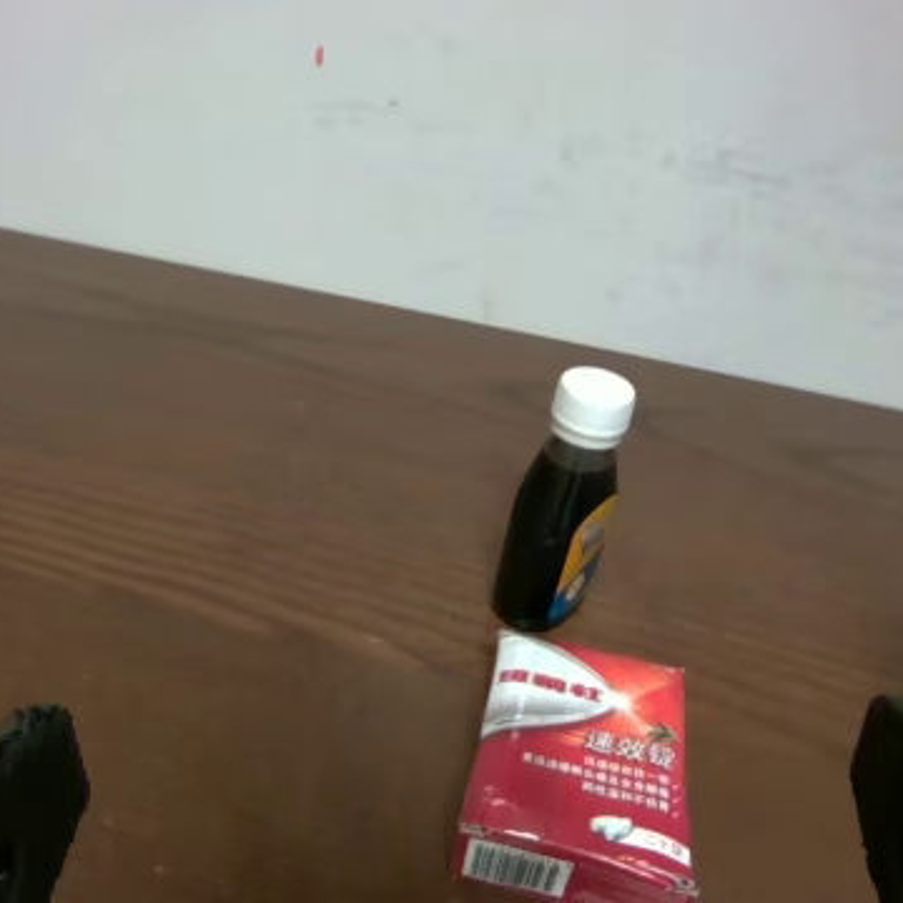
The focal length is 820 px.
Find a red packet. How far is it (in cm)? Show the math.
Position in the image: (575, 813)
Edge pixels: (477, 754), (685, 797)
Span in the image = sqrt((685 - 477)^2 + (797 - 754)^2) = 212 px
Actual span: about 6.5 cm
Distance = focal length * actual span / span in the image = 820 * 6.5 / 212 = 25.1 cm
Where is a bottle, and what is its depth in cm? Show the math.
Position in the image: (563, 505)
Edge pixels: (521, 488), (610, 514)
Span in the image = sqrt((610 - 521)^2 + (514 - 488)^2) = 93 px
Actual span: about 3.7 cm
Distance = focal length * actual span / span in the image = 820 * 3.7 / 93 = 32.6 cm
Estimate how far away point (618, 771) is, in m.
0.253
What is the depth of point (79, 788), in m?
0.097
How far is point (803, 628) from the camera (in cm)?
37.7
